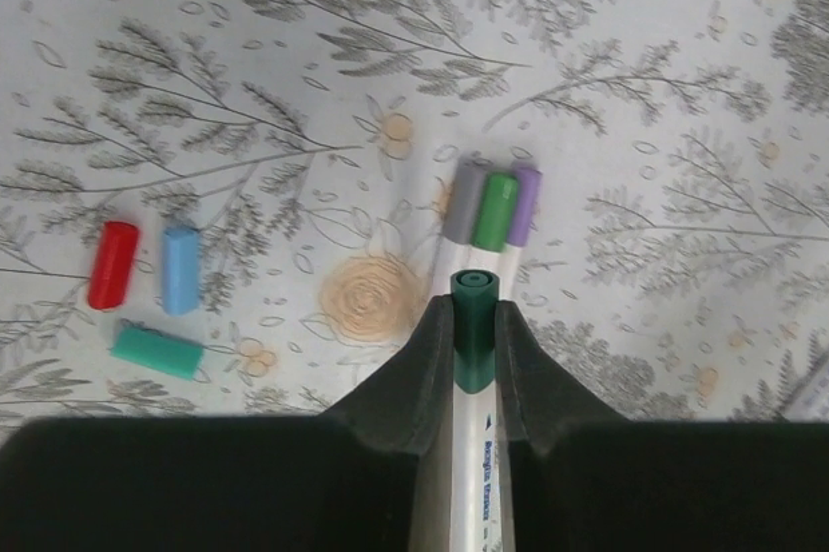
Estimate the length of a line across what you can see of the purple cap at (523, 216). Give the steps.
Actual span ≈ 3.2 cm
Opposite edges: (521, 246), (527, 168)
Span in pixels = sqrt((527 - 521)^2 + (246 - 168)^2) = 78 px
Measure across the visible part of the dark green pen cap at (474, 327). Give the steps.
Actual span ≈ 3.1 cm
Opposite edges: (474, 270), (474, 392)
Span in pixels = 392 - 270 = 122 px
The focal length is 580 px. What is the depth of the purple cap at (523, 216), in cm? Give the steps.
Distance = focal length * actual span / span in pixels = 580 * 3.2 / 78 = 23.8 cm
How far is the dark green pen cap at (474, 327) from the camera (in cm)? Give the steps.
Distance = focal length * actual span / span in pixels = 580 * 3.1 / 122 = 14.7 cm
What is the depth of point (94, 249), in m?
0.206
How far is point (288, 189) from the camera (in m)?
0.216
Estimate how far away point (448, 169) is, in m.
0.228
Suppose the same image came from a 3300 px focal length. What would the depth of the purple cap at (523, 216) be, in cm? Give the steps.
Distance = focal length * actual span / span in pixels = 3300 * 3.2 / 78 = 135.4 cm
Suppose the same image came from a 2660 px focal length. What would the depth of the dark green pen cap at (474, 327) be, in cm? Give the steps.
Distance = focal length * actual span / span in pixels = 2660 * 3.1 / 122 = 67.6 cm
